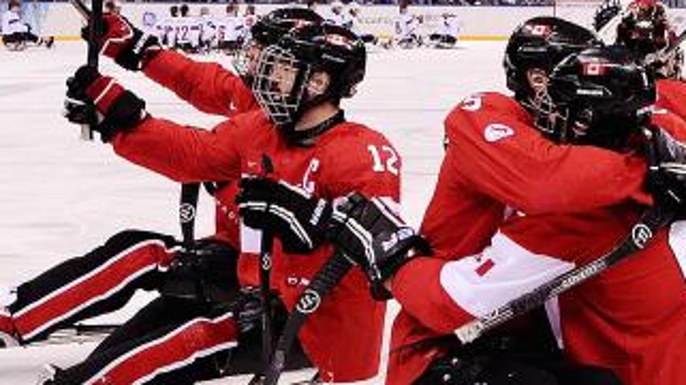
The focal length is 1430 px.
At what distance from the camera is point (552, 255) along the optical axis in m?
2.47

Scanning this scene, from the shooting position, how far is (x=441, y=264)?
8.47 ft

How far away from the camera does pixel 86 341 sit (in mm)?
3754

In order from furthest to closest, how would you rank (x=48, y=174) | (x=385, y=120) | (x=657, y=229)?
(x=385, y=120)
(x=48, y=174)
(x=657, y=229)

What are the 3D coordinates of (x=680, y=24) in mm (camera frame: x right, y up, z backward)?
(5981, 2989, -25729)

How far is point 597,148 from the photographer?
2.35 m

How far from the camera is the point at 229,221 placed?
345 centimetres

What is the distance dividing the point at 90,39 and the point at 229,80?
50 centimetres

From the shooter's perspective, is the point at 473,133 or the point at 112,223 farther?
the point at 112,223

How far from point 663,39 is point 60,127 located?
19.9 ft

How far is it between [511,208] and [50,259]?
261 cm

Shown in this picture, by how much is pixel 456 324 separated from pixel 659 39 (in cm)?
191

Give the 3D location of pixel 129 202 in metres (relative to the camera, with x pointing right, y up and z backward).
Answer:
(-0.92, -0.04, -6.16)

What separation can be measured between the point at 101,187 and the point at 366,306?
3.72 metres

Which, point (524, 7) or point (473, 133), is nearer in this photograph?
point (473, 133)

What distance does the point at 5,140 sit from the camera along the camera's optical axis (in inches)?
340

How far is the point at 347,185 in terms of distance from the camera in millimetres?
2916

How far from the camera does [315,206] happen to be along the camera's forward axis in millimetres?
2470

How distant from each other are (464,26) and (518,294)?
2428 centimetres

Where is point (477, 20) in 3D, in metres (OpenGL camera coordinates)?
(2.48, 3.18, -26.53)

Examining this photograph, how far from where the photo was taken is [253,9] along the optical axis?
76.4 ft

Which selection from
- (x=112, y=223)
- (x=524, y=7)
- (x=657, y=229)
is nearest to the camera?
(x=657, y=229)

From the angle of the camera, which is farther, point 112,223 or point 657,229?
point 112,223
